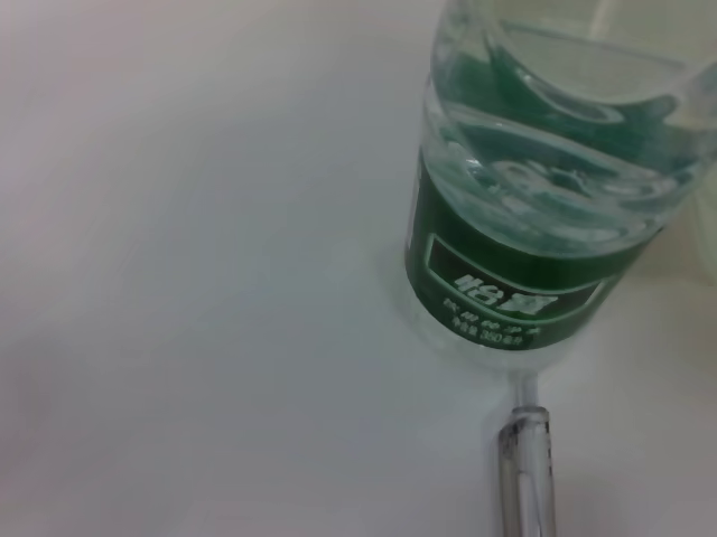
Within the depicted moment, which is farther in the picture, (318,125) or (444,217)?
(318,125)

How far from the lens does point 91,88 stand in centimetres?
25.7

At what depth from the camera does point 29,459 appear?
0.195m

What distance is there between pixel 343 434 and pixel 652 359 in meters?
0.099

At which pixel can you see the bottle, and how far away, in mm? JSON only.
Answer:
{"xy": [549, 190], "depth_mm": 132}

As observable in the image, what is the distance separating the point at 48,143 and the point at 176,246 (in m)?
0.065

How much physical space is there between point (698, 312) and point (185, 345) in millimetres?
164

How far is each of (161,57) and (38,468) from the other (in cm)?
15.7

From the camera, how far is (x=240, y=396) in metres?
0.204

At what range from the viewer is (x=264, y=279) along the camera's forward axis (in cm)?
22.2

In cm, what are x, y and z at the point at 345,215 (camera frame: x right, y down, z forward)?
(-0.7, -1.9, 23.4)

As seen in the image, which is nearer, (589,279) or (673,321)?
(589,279)

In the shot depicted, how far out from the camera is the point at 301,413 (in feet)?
0.664

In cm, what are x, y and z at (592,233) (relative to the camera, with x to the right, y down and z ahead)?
(4.5, -0.7, 13.7)

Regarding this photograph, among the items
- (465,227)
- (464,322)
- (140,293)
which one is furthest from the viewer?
(140,293)

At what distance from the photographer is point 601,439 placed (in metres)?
0.201

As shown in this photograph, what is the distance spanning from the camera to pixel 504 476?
0.642ft

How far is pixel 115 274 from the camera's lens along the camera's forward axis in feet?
0.727
